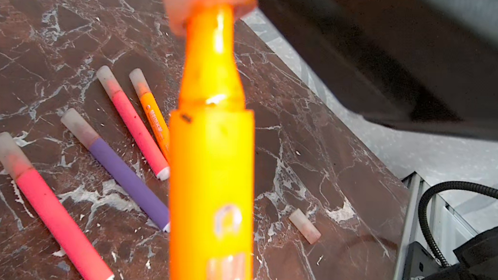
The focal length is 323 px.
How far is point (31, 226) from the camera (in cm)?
22.4
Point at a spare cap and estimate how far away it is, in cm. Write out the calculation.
Pixel: (305, 225)
Endpoints: (293, 212), (316, 240)
Apparent size = √((316 - 293)² + (240 - 212)²) = 36 px
Actual size ≈ 3.8 cm
Depth = focal length × actual size / apparent size = 323 × 3.8 / 36 = 34.1 cm
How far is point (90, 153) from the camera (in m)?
0.283
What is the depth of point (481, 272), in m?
0.304
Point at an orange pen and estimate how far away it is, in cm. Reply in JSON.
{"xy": [210, 197], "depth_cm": 5.2}
